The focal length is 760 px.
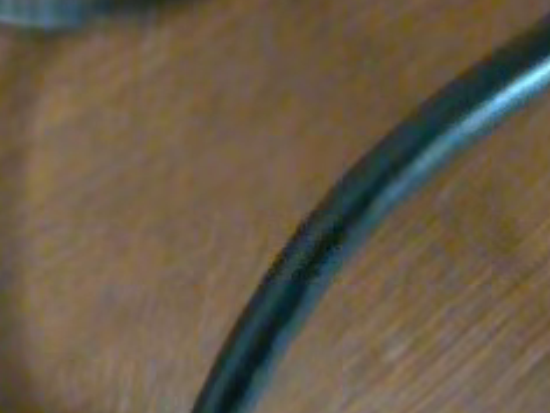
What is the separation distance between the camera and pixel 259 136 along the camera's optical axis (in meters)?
0.127

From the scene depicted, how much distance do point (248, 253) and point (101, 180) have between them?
26 millimetres

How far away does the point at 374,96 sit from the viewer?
137 millimetres

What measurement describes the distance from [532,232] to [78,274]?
78 mm

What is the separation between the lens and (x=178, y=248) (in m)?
0.117

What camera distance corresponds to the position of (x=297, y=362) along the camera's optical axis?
11.6 centimetres

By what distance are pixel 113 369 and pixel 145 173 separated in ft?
0.103

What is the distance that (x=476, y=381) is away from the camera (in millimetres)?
124

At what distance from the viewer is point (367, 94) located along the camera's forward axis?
0.136 metres

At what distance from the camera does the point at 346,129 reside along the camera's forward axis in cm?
13.3

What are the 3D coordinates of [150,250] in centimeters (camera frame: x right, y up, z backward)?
(-1.9, -0.7, -11.5)

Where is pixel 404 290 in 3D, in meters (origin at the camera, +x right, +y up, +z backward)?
(0.021, -0.014, -0.126)

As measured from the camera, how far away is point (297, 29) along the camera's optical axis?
13.7 cm

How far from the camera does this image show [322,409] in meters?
0.115

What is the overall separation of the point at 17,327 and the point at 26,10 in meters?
0.053

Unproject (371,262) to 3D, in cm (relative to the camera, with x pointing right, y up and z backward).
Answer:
(1.5, -0.9, -12.6)

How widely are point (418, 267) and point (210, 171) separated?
0.124 ft
